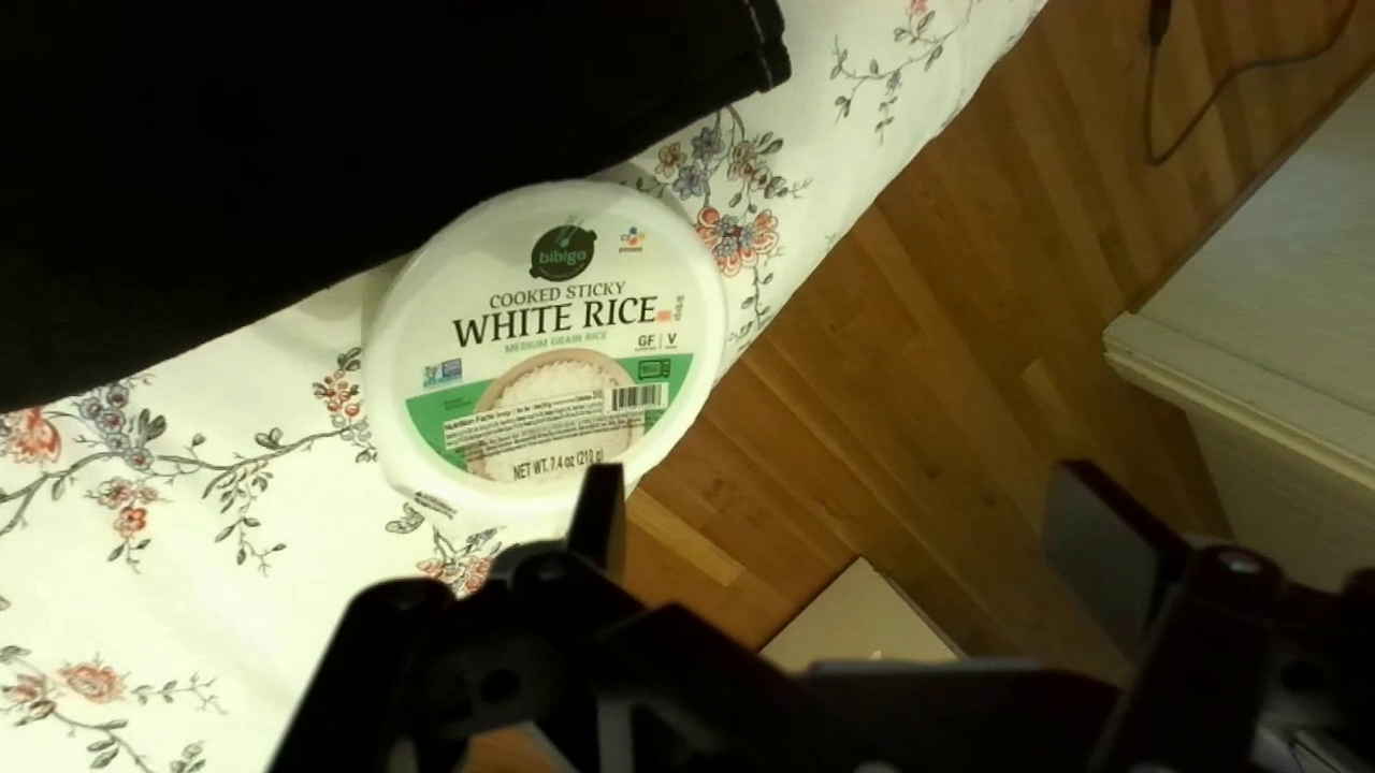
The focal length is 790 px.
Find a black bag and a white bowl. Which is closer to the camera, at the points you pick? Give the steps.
Black bag: at (268, 161), depth ≈ 21.3 cm
White bowl: at (549, 344), depth ≈ 28.6 cm
Depths: 21.3 < 28.6
Answer: black bag
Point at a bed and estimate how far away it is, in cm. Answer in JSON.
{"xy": [183, 559], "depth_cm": 28.4}
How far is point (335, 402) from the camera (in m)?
0.283
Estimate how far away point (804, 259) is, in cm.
35.9
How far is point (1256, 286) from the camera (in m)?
1.622
